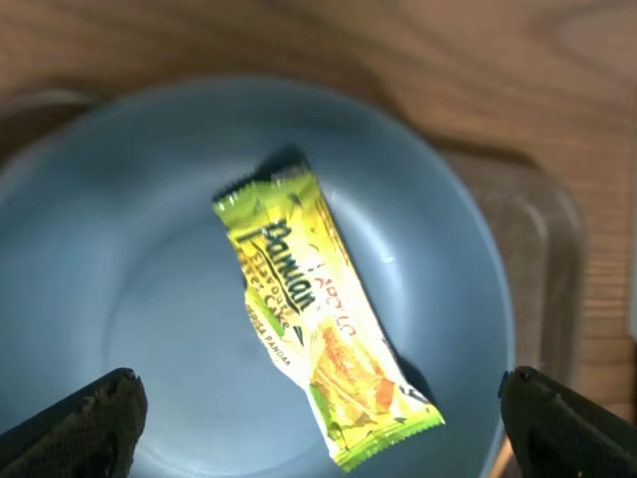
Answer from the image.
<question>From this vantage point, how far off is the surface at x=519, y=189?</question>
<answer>23.8 centimeters.</answer>
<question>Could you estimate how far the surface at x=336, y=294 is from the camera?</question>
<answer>17.8 centimeters.</answer>
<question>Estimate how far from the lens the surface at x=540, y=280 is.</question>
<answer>24.5 centimeters.</answer>
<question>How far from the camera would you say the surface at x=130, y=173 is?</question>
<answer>15.2 centimeters.</answer>
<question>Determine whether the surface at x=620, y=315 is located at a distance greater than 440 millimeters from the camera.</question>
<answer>No.</answer>
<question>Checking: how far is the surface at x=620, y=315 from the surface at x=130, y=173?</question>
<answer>29.8 centimeters.</answer>
